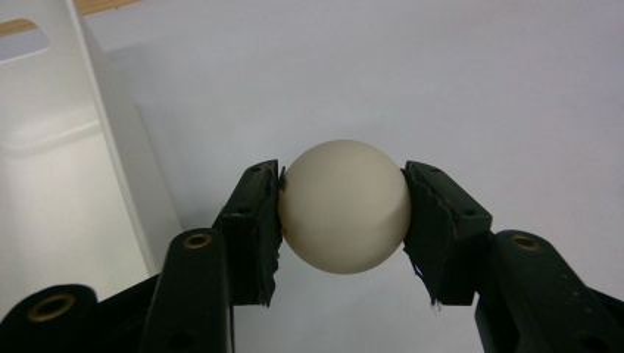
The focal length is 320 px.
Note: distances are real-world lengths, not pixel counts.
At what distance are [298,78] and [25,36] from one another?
9.06 inches

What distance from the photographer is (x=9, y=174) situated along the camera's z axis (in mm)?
211

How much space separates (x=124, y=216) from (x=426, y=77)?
0.843 feet

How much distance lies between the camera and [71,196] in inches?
8.30

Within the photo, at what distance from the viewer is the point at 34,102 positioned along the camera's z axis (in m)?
0.21

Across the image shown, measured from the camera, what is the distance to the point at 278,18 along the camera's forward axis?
292mm

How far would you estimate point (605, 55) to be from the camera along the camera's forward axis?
300 millimetres

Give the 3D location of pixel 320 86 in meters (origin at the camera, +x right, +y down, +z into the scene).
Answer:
(0.006, -0.075, 0.264)

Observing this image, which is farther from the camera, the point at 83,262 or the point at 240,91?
the point at 240,91

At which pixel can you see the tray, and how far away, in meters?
(89,125), 0.232 meters

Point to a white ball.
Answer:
(343, 216)

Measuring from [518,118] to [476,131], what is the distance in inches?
1.68

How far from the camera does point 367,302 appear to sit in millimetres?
197

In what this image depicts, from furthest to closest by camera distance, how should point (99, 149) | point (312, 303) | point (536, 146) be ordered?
point (536, 146) > point (99, 149) > point (312, 303)

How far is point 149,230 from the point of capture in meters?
0.12

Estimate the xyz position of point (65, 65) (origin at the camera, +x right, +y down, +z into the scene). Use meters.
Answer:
(-0.159, -0.072, 0.204)

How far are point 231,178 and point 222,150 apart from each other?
2.4 cm

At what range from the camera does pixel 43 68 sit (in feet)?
0.66

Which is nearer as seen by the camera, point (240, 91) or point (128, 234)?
point (128, 234)
